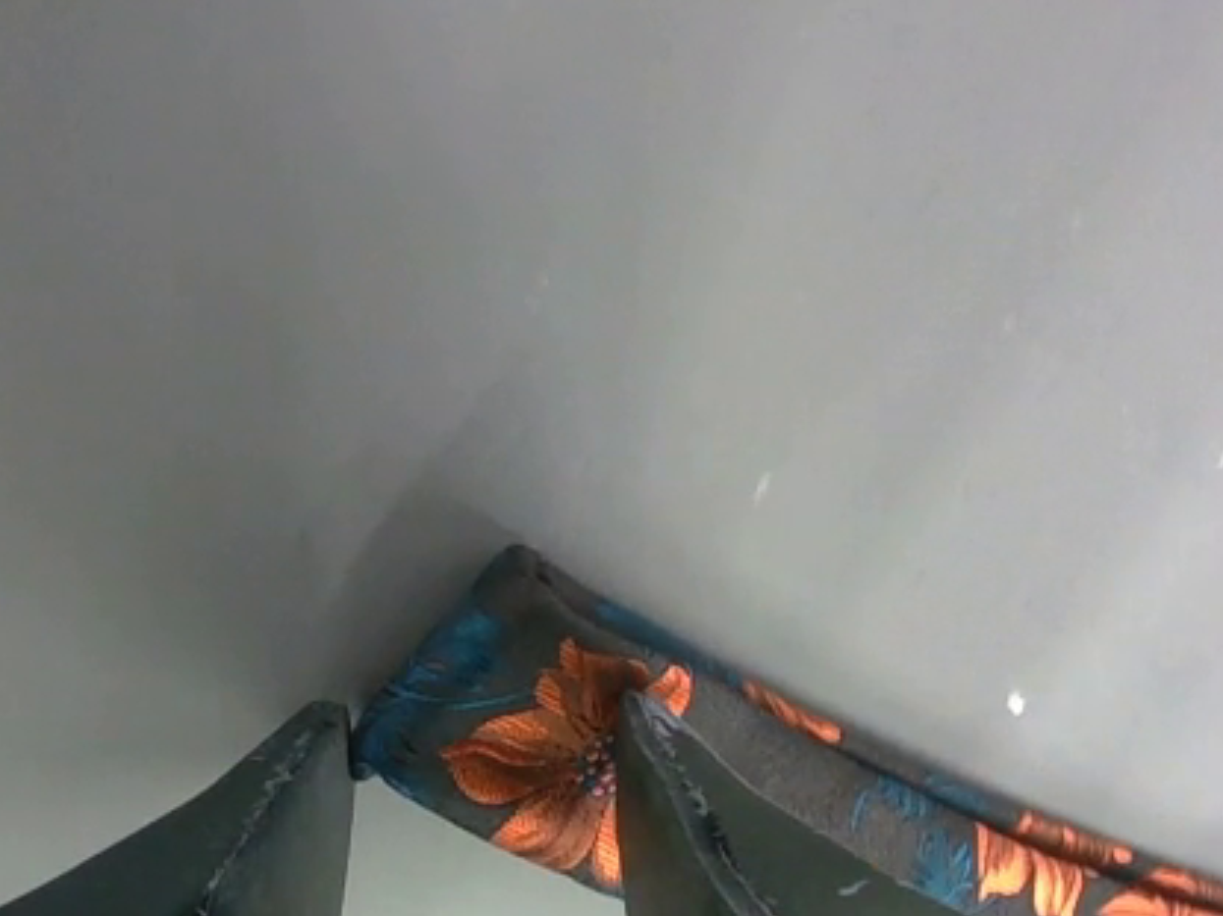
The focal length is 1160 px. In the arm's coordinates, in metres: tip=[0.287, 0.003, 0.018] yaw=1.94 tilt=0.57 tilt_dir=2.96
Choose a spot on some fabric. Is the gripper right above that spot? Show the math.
Fabric: pixel (496, 723)
Spot straight below the gripper: (476, 724)
Offset right in the image ≈ 0.002 m
Offset up in the image ≈ 0.002 m
Image right, in the arm's axes = (cos(yaw), sin(yaw)) = (cos(1.94), sin(1.94)) = (-0.361, 0.933)
Image up, in the arm's axes = (-sin(yaw), cos(yaw)) = (-0.933, -0.361)
Move = offset right * image right + offset up * image up = 0.002 * (-0.361, 0.933) + 0.002 * (-0.933, -0.361) = (-0.003, 0.001) m
Target = tip + move = (0.287, 0.003) + (-0.003, 0.001) = (0.284, 0.004) m
Length of the move = sqrt((-0.003)^2 + 0.001^2) = 0.003 m
Lined up (within 0.02 m)? 0.003 < 0.02, so yes
